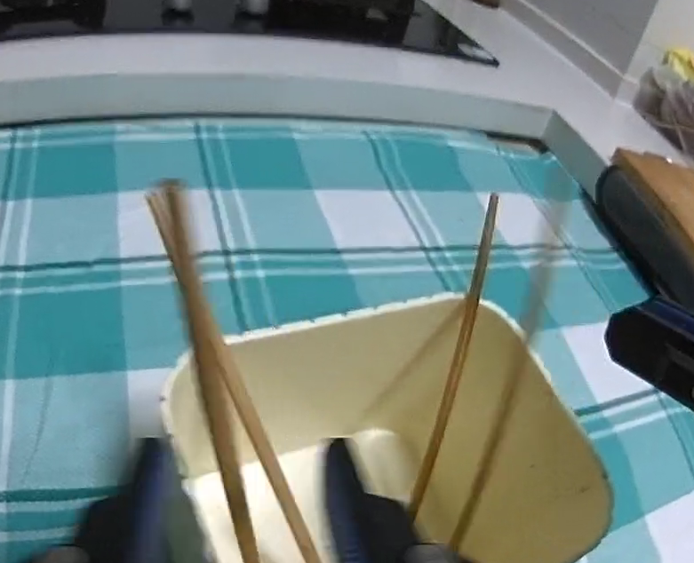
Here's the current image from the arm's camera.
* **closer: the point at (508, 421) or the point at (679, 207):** the point at (508, 421)
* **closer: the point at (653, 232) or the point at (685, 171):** the point at (653, 232)
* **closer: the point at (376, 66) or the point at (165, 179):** the point at (165, 179)
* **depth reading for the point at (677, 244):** 50.6 centimeters
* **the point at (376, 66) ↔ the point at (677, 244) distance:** 38.2 centimeters
